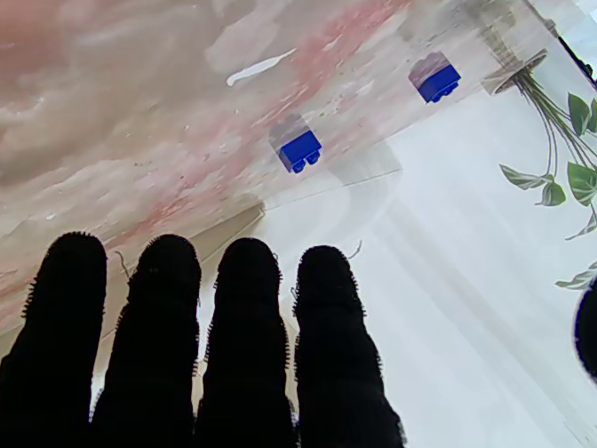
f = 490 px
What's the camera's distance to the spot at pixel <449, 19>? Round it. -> It's roughly 36 centimetres from the lens.
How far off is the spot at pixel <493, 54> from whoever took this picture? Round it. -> It's roughly 59 centimetres from the lens.
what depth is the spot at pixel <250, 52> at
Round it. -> I'd estimate 22 centimetres.
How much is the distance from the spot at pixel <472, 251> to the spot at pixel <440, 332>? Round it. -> The distance is about 15 centimetres.
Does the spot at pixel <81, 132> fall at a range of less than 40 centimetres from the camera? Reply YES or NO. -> YES
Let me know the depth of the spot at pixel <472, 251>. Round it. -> I'd say 78 centimetres.
